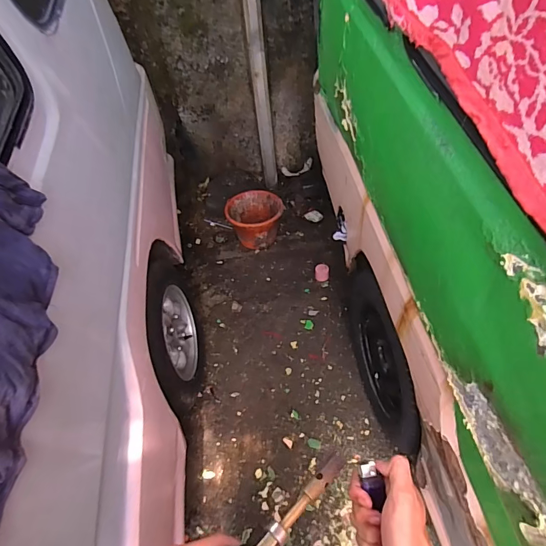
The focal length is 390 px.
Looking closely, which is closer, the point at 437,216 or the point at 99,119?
the point at 437,216

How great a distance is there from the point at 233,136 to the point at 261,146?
16.1 centimetres

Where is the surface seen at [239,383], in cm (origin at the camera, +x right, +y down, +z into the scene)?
(-12.7, 42.8, 149.7)

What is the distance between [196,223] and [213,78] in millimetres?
701

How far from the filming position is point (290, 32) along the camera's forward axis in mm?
1667

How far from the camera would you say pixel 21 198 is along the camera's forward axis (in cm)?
59.0

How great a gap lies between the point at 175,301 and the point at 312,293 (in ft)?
2.042

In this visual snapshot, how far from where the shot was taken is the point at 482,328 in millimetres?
554

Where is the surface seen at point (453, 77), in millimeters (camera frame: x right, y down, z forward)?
(246, -266, 529)

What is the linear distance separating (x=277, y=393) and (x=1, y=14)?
129.4 centimetres

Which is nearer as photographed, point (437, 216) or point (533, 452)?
point (533, 452)

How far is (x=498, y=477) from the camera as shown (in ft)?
1.902

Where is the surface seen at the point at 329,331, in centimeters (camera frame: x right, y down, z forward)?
(23.2, 24.1, 159.1)

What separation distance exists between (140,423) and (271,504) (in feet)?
2.077

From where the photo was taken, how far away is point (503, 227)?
49.0 centimetres

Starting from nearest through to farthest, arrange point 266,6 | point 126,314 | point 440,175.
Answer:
point 440,175
point 126,314
point 266,6

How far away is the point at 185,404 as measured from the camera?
4.038ft

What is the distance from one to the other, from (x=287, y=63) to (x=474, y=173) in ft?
4.931

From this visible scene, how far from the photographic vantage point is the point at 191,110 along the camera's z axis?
185.7 cm

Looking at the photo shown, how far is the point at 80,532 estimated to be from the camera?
0.587m

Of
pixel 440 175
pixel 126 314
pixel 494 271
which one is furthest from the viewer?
pixel 126 314

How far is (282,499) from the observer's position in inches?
49.32

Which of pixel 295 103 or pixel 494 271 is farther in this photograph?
pixel 295 103
